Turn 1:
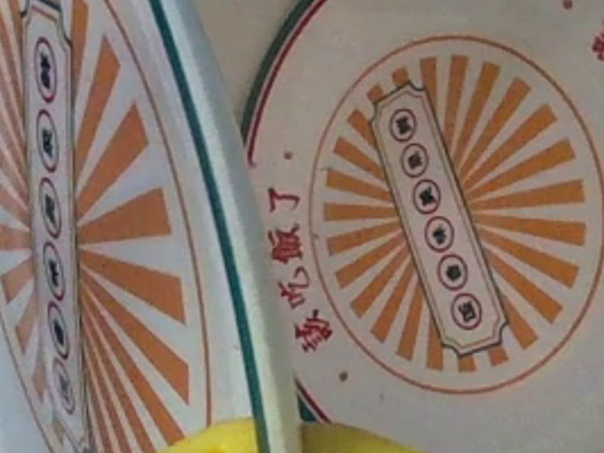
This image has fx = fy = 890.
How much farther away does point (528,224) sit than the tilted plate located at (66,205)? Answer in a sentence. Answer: The range offset of point (528,224) beyond the tilted plate located at (66,205) is 10.3 cm.
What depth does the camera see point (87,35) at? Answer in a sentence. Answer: Along the camera's viewing axis, point (87,35) is 13.0 cm out.
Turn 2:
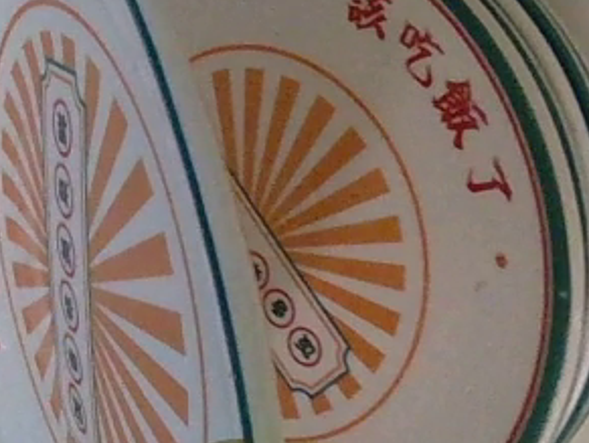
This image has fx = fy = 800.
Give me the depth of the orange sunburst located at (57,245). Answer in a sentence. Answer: From where the picture was taken, the orange sunburst located at (57,245) is about 16.4 cm away.
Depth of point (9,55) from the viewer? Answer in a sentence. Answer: From the lens, point (9,55) is about 15.8 cm away.
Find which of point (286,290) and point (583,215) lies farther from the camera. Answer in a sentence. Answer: When point (286,290) and point (583,215) are compared by camera distance, the farther is point (286,290).
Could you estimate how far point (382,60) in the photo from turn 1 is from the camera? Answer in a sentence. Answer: The camera sees point (382,60) in the photo from turn 1 at a depth of 28.9 cm.
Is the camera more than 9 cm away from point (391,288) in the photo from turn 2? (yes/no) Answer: yes
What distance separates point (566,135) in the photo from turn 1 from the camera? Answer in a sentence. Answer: Measured from the camera, point (566,135) in the photo from turn 1 is 24.4 cm away.
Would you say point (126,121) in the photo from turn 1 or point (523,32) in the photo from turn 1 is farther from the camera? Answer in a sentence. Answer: As for point (126,121) in the photo from turn 1 and point (523,32) in the photo from turn 1, the farther away is point (523,32) in the photo from turn 1.
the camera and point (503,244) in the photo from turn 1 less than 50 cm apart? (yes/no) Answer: yes
